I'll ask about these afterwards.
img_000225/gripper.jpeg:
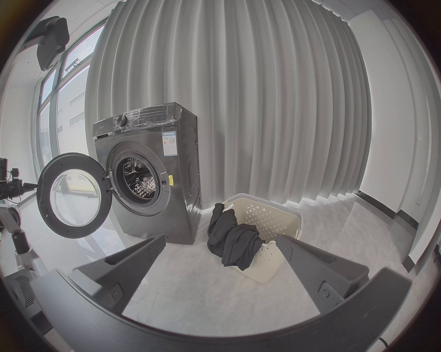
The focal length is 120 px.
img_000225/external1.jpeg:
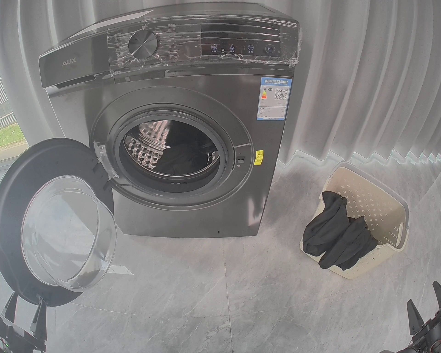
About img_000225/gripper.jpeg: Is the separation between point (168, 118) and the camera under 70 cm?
Yes.
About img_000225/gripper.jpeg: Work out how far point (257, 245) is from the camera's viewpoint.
Approximately 39.0 cm.
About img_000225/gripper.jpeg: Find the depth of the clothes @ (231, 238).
Approximately 43.0 cm.
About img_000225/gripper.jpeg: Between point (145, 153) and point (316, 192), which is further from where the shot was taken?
Point (316, 192).
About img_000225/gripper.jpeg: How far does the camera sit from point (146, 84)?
Approximately 75.4 cm.
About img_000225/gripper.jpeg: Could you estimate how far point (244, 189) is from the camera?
Approximately 109.5 cm.
